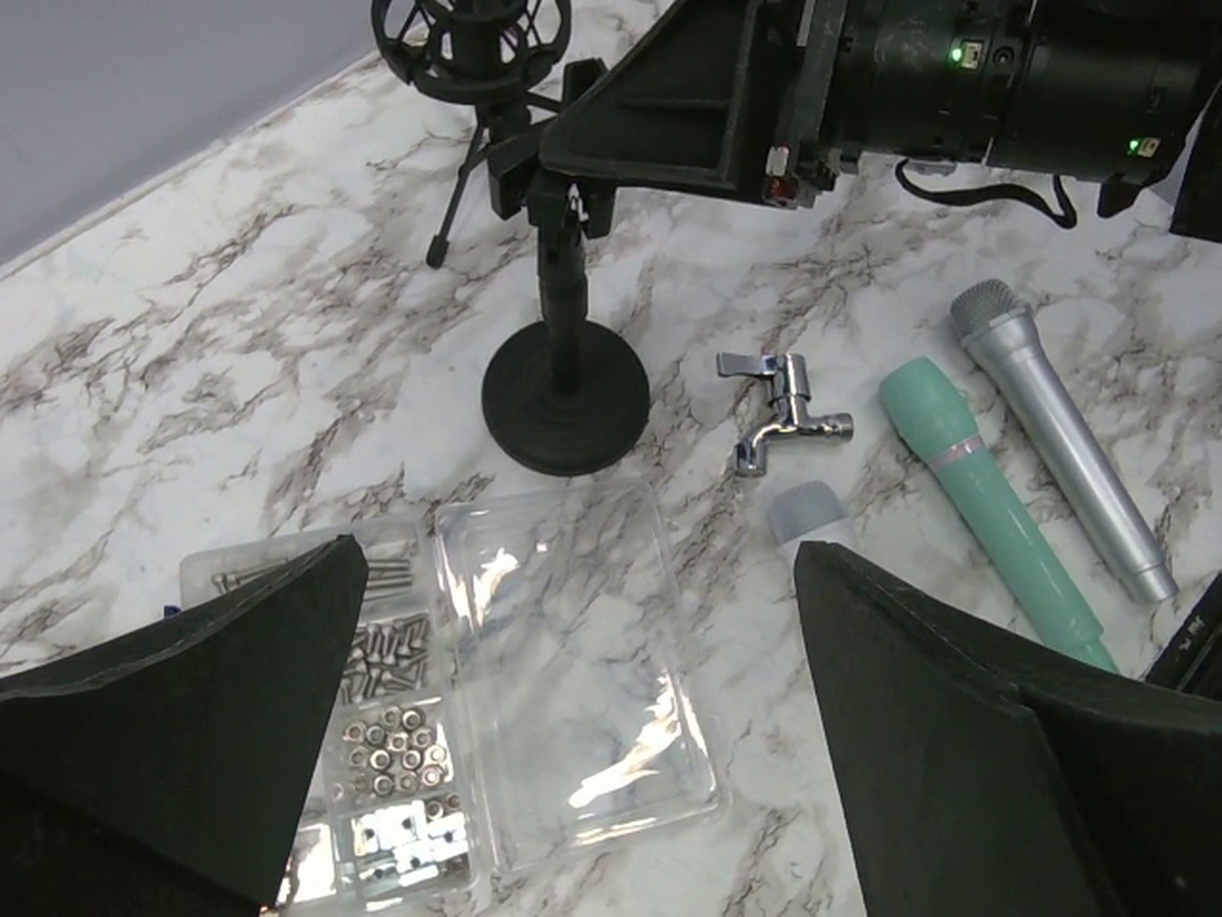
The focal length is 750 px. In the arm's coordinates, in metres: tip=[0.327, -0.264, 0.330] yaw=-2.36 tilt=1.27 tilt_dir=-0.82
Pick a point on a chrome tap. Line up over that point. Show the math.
Chrome tap: at (791, 421)
Spot straight below the gripper: (560, 703)
Offset right in the picture ≈ 0.145 m
Offset up in the picture ≈ 0.173 m
Picture right, in the arm's axes = (cos(yaw), sin(yaw)) = (cos(-2.36), sin(-2.36)) = (-0.710, -0.704)
Picture up, in the arm's axes = (-sin(yaw), cos(yaw)) = (0.704, -0.710)
Move = offset right × picture right + offset up × picture up = 0.145 × (-0.710, -0.704) + 0.173 × (0.704, -0.710) = (0.019, -0.225) m
Target = tip + move = (0.327, -0.264) + (0.019, -0.225) = (0.346, -0.489) m
Length of the move = √(0.019² + (-0.225)²) = 0.226 m
Lined up before the move (within 0.02 m)? 0.226 ≥ 0.02, so no
